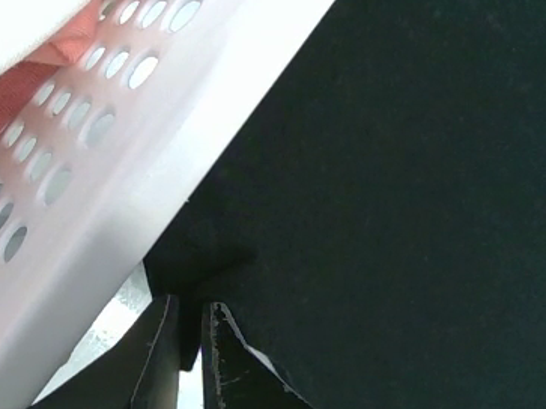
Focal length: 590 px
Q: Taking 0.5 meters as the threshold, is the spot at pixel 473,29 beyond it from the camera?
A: no
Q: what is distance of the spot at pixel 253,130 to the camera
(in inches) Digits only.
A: 7
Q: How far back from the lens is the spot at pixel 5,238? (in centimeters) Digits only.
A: 9
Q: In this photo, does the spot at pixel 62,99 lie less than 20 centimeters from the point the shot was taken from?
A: yes
